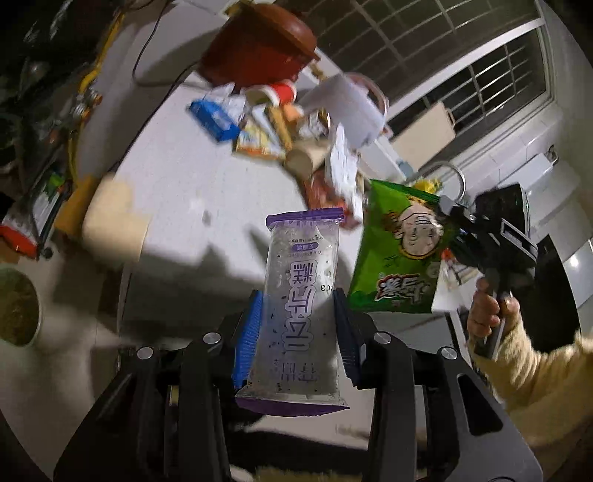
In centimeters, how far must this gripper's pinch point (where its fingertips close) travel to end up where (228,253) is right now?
10.9

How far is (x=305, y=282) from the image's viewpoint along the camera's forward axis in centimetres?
12.2

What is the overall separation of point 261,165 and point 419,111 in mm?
1066

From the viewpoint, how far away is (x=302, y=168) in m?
0.371

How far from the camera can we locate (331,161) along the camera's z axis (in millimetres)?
365

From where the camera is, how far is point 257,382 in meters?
0.098

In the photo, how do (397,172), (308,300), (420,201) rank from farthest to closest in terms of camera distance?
(397,172) > (420,201) > (308,300)

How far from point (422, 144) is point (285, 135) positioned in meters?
0.967

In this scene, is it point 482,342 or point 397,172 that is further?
point 397,172

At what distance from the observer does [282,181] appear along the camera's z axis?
14.07 inches

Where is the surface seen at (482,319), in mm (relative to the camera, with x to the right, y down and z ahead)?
(223, 95, 197)

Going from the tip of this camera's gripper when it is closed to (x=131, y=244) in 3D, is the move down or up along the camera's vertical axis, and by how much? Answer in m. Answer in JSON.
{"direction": "up", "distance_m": 0.033}

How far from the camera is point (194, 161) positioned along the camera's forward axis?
23.7 centimetres

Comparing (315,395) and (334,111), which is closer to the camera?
(315,395)

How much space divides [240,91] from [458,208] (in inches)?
15.94

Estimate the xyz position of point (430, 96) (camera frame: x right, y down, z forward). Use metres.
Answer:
(0.708, -0.774, 0.884)

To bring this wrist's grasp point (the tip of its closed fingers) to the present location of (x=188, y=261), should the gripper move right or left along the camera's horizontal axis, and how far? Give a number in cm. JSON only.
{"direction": "left", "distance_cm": 9.5}

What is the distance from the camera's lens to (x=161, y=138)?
21.3 centimetres

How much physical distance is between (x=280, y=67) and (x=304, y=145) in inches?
6.93

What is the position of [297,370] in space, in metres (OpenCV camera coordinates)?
(0.000, 0.061, 0.096)

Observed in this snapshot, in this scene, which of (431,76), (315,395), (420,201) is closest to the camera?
(315,395)

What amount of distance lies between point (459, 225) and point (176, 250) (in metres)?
0.268

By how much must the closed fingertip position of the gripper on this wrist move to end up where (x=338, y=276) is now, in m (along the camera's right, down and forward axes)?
(0.061, 0.018, 0.207)

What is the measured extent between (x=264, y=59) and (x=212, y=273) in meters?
0.395

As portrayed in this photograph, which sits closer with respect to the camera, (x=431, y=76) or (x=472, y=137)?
(x=431, y=76)

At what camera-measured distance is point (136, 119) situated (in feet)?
1.702

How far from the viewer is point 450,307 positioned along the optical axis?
108.9 centimetres
